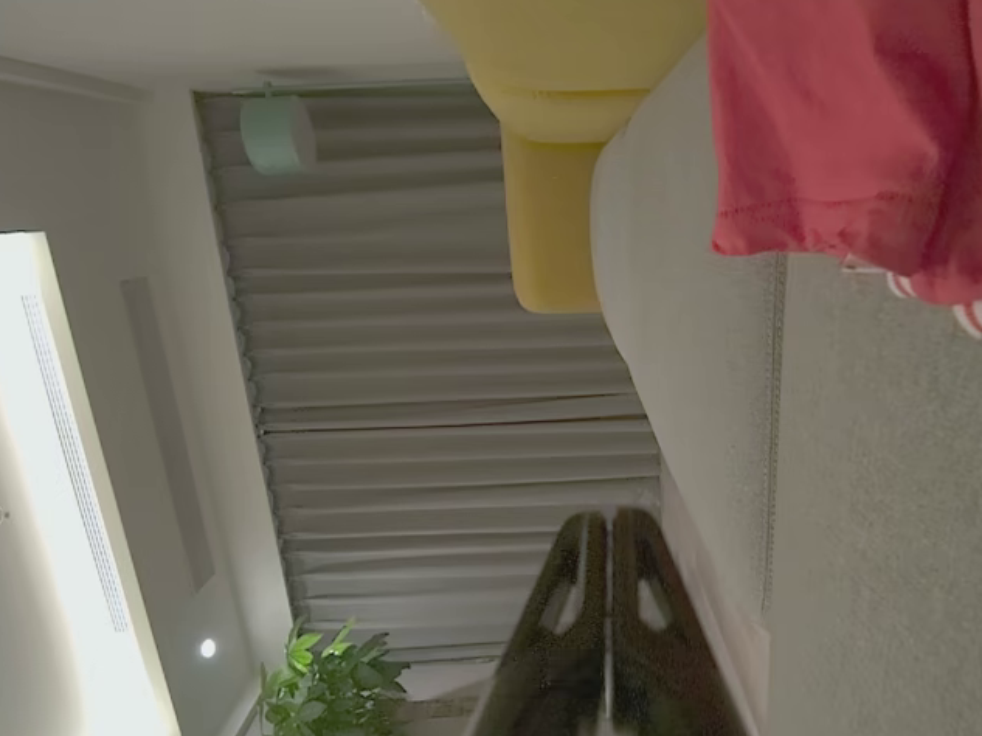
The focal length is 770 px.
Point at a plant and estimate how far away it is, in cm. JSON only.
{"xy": [328, 705], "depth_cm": 334.1}
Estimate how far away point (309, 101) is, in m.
3.37
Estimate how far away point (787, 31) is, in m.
0.21
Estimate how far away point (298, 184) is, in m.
3.47
